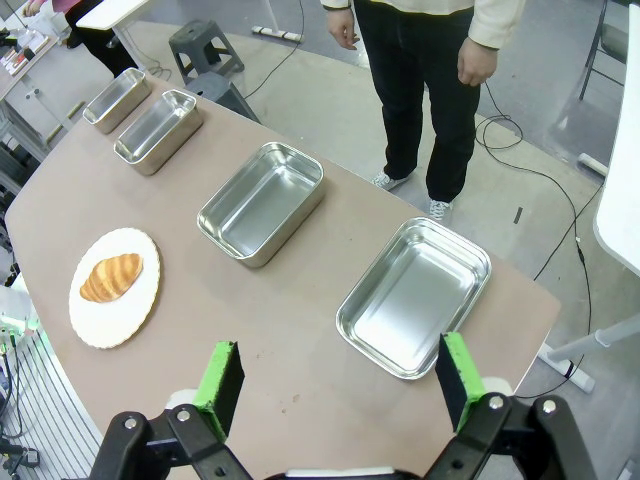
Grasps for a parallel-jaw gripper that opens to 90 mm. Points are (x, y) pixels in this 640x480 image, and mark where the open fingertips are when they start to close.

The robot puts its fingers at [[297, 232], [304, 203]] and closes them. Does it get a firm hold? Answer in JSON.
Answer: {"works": false, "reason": "slips"}

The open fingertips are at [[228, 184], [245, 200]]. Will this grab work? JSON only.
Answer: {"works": true}

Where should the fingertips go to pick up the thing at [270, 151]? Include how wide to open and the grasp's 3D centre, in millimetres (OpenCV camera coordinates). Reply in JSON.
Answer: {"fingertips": [[235, 279], [247, 246]], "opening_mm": 52, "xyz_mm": [-114, 23, 512]}

